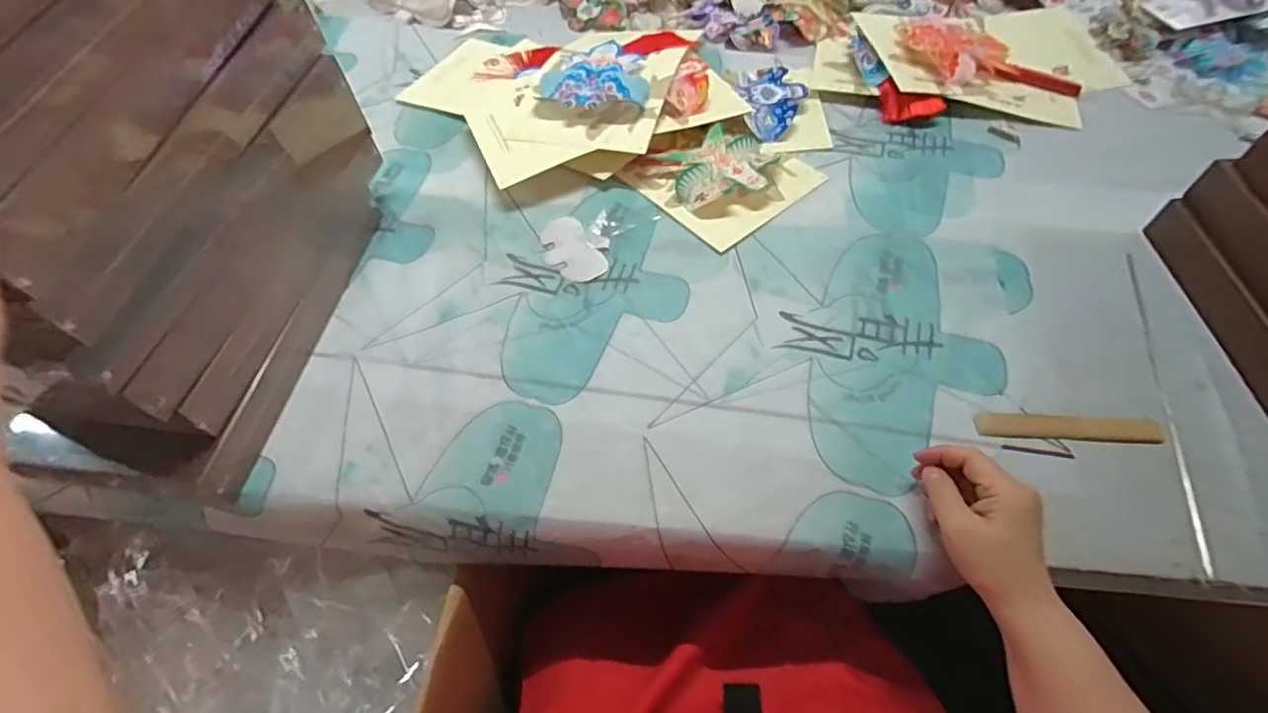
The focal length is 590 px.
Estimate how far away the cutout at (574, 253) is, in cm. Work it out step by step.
Endpoints: (540, 240), (609, 240)
True size ≈ 7.4 cm
Apparent size = 609 − 540 = 69 px
Depth = focal length × true size ÷ apparent size = 590 × 7.4 ÷ 69 = 63.3 cm
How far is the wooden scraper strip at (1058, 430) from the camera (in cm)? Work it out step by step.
Endpoints: (973, 423), (1164, 432)
True size ≈ 15.7 cm
Apparent size = √((1164 − 973)² + (432 − 423)²) = 191 px
Depth = focal length × true size ÷ apparent size = 590 × 15.7 ÷ 191 = 48.5 cm
